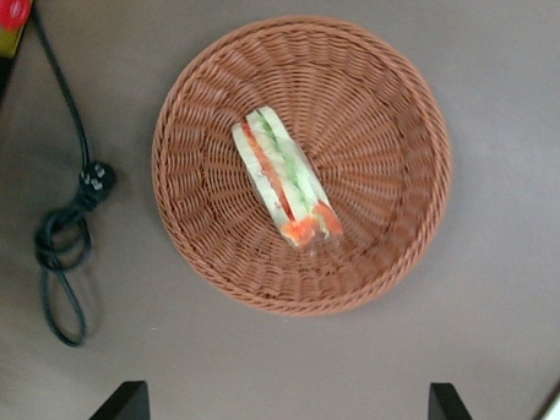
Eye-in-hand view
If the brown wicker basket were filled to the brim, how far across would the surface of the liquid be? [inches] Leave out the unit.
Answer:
11
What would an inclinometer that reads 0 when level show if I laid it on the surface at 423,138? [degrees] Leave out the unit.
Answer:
62
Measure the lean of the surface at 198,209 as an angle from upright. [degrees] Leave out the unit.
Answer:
35
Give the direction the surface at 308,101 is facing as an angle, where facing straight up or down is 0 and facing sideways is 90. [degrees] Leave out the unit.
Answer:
1
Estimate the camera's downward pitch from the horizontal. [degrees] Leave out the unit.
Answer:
78
